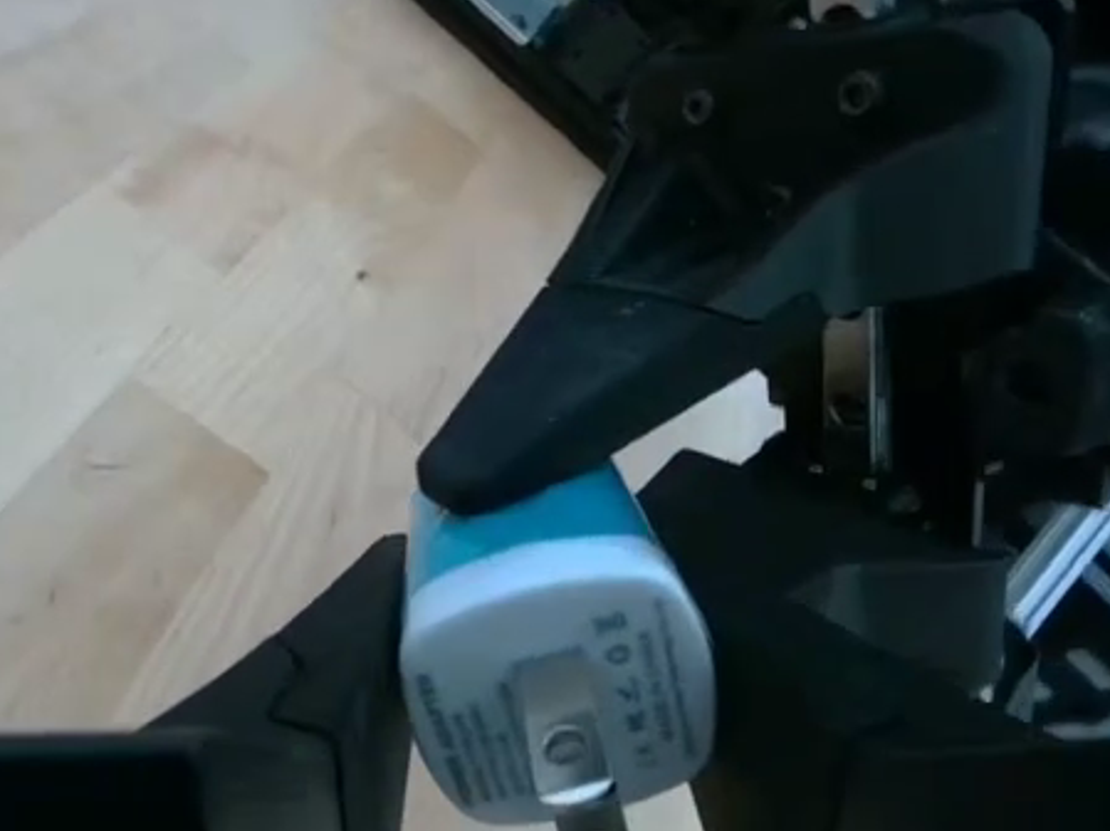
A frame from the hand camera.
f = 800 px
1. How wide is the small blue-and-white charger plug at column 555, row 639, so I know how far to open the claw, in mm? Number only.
29
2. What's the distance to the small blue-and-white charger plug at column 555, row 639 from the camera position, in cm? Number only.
7.5
